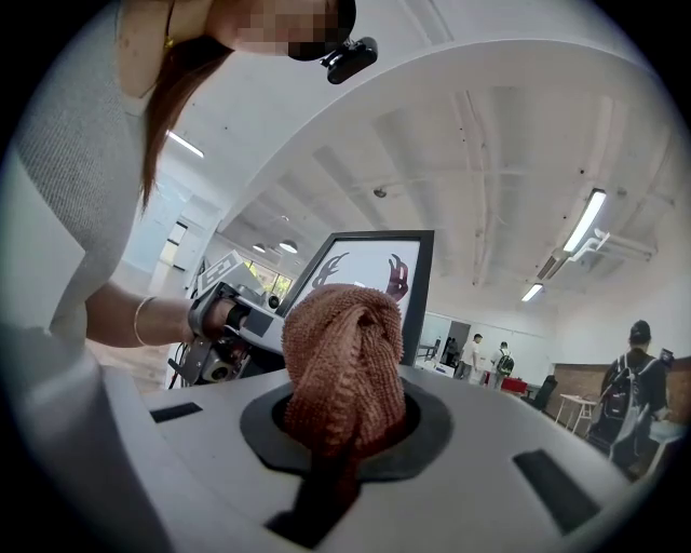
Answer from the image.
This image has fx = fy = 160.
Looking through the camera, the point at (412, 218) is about 3.46 meters away.
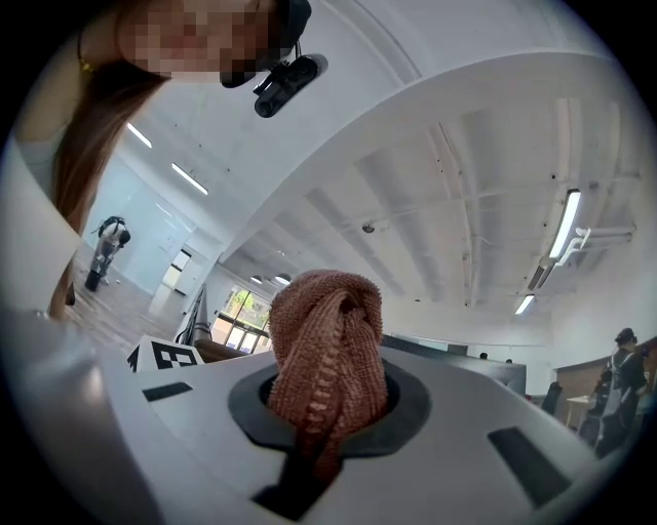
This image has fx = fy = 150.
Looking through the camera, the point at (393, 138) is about 0.72 meters away.
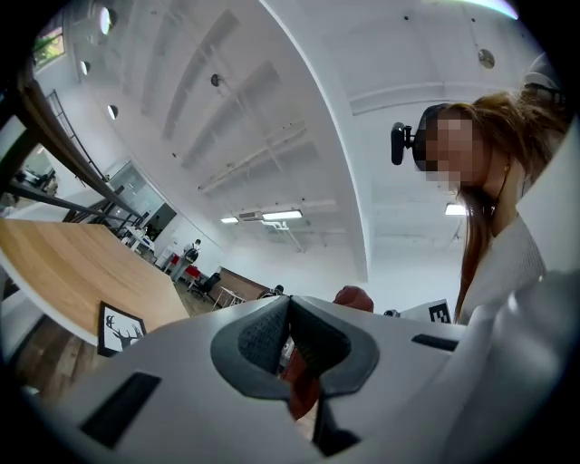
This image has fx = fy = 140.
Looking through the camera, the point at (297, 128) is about 2.18 meters away.
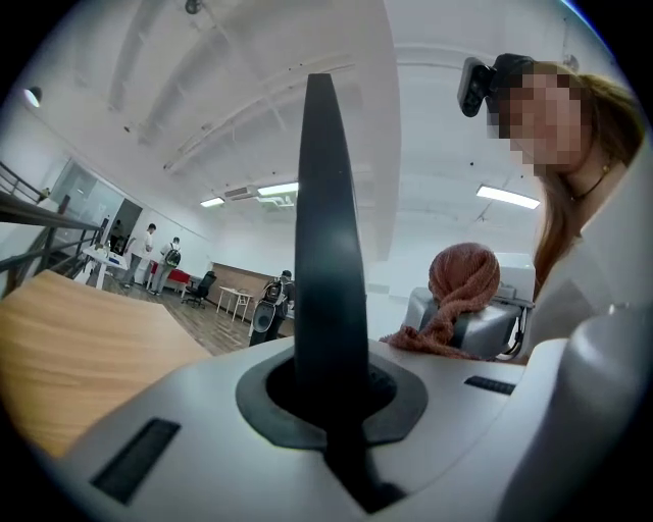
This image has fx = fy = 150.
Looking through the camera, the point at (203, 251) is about 5.29 meters away.
